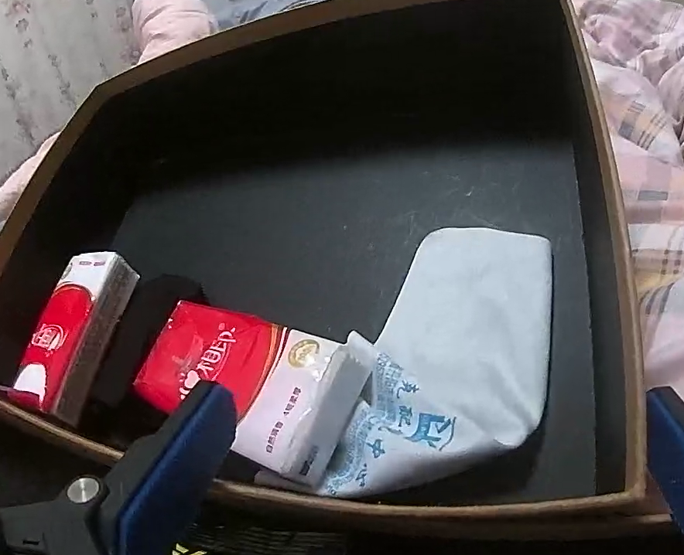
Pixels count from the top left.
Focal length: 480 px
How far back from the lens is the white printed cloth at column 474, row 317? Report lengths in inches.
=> About 7.5 in from the camera.
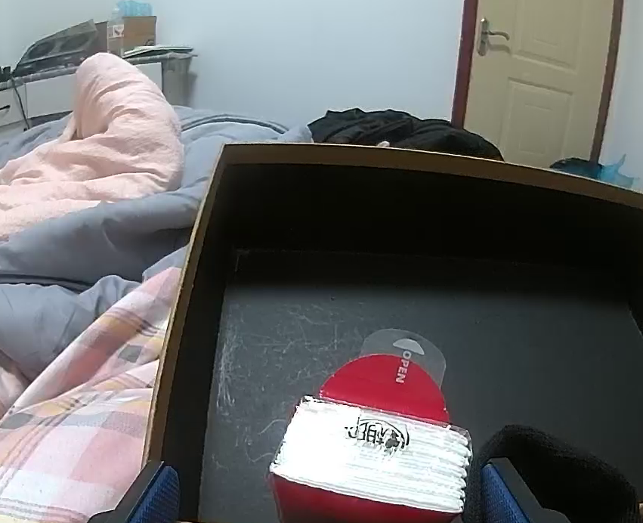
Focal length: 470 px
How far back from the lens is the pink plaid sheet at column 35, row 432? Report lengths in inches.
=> About 7.2 in from the camera.
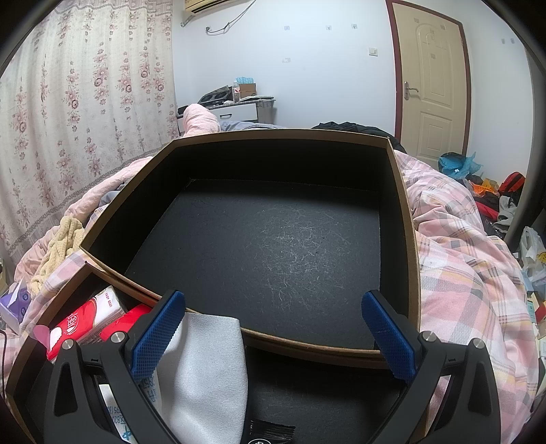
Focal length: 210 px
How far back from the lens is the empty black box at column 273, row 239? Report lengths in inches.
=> About 9.0 in from the camera.
